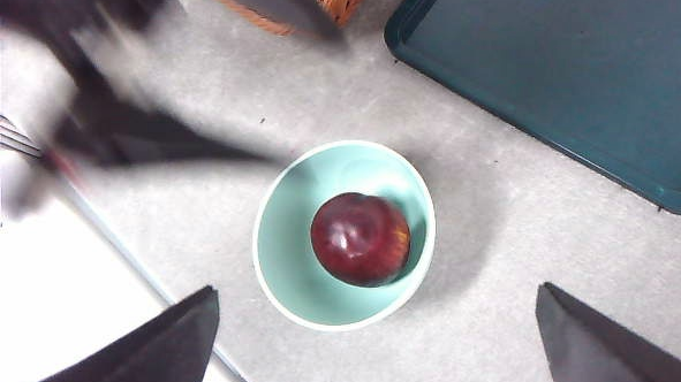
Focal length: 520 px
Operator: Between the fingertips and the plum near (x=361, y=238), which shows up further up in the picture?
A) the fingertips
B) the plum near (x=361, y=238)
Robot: B) the plum near (x=361, y=238)
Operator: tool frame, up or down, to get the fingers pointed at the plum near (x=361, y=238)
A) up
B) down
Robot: B) down
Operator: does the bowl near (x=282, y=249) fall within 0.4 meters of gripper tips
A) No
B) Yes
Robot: B) Yes
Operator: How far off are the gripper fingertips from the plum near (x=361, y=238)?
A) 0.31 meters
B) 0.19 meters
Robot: B) 0.19 meters
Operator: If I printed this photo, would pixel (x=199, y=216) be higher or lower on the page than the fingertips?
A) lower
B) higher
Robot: B) higher
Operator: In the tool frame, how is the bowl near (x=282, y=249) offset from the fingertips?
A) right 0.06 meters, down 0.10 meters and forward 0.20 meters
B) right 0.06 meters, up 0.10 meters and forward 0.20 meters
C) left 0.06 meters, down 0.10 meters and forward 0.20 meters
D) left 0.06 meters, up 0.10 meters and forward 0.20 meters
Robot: C) left 0.06 meters, down 0.10 meters and forward 0.20 meters
